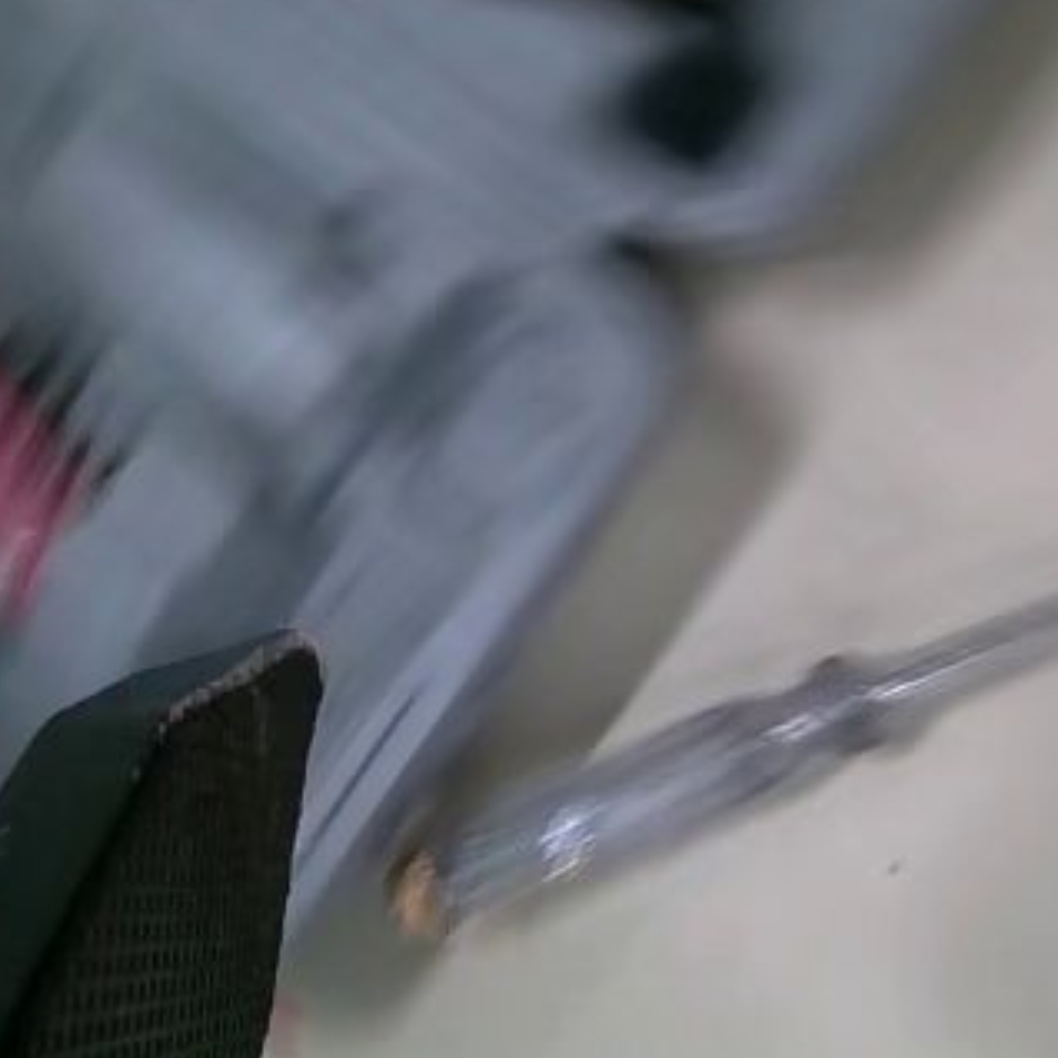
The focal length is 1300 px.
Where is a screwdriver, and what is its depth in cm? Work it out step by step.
Position in the image: (726, 760)
Edge pixels: (853, 658), (891, 746)
Apparent span = sqrt((891 - 853)**2 + (746 - 658)**2) = 96 px
True span ~ 1.2 cm
Depth = focal length * true span / apparent span = 1300 * 1.2 / 96 = 16.2 cm
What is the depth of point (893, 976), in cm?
15.9
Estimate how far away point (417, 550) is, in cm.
17.6
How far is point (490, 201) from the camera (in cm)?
16.8
